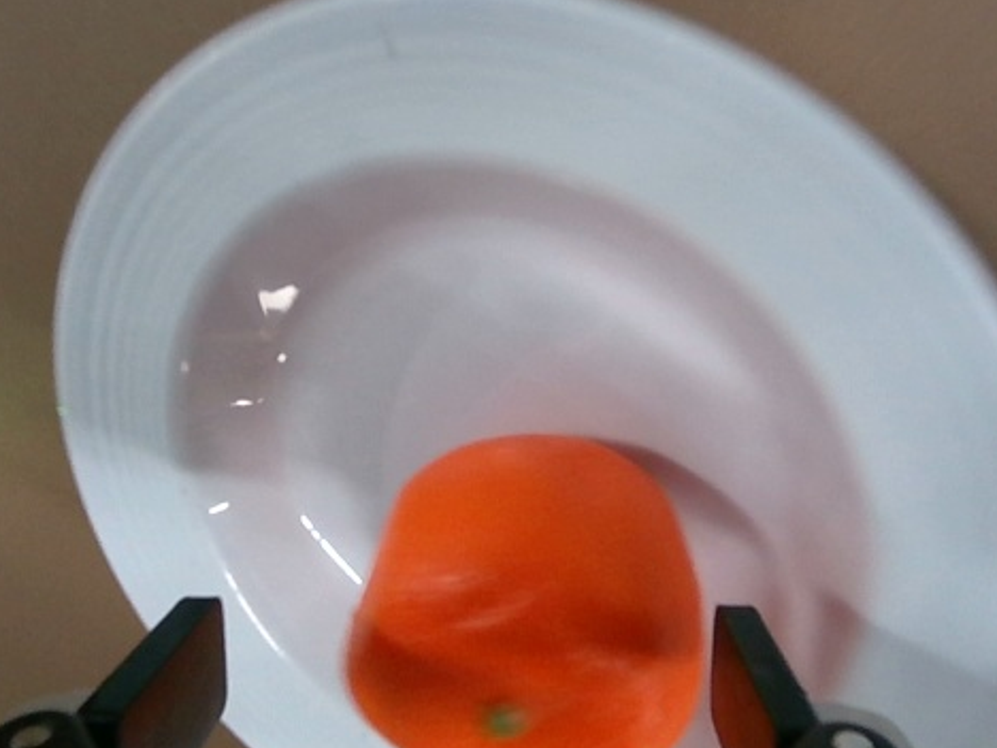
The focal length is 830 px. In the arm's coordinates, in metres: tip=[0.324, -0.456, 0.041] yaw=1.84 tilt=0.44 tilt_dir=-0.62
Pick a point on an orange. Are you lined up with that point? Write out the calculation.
Orange: pixel (527, 651)
Where the gripper would land: (470, 649)
Offset right in the image: about 0.018 m
Offset up in the image: about 0.017 m
Image right, in the arm's axes = (cos(yaw), sin(yaw)) = (cos(1.84), sin(1.84)) = (-0.266, 0.964)
Image up, in the arm's axes = (-sin(yaw), cos(yaw)) = (-0.964, -0.266)
Move = offset right * image right + offset up * image up = 0.018 * (-0.266, 0.964) + 0.017 * (-0.964, -0.266) = (-0.021, 0.013) m
Target = tip + move = (0.324, -0.456) + (-0.021, 0.013) = (0.303, -0.443) m
Distance to move = sqrt((-0.021)^2 + 0.013^2) = 0.025 m
Lined up (within 0.02 m)? 0.025 >= 0.02, so no
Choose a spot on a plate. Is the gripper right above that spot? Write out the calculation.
Plate: pixel (900, 307)
Where the gripper would land: (470, 649)
Offset right in the image: about 0.071 m
Offset up in the image: about 0.073 m
Image right, in the arm's axes = (cos(yaw), sin(yaw)) = (cos(1.84), sin(1.84)) = (-0.266, 0.964)
Image up, in the arm's axes = (-sin(yaw), cos(yaw)) = (-0.964, -0.266)
Move = offset right * image right + offset up * image up = 0.071 * (-0.266, 0.964) + 0.073 * (-0.964, -0.266) = (-0.089, 0.049) m
Target = tip + move = (0.324, -0.456) + (-0.089, 0.049) = (0.235, -0.407) m
Distance to move = sqrt((-0.089)^2 + 0.049^2) = 0.102 m
Lined up (within 0.02 m)? 0.102 >= 0.02, so no
